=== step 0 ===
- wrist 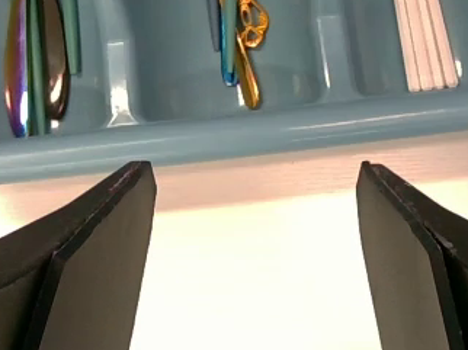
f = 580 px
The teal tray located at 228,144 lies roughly 12.3 centimeters from the fingertips.
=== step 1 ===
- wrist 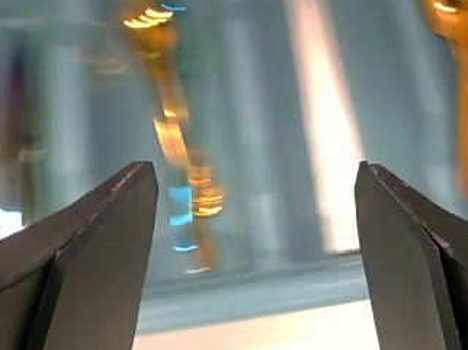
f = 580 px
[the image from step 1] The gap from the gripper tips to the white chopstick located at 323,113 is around 30.5 centimeters.
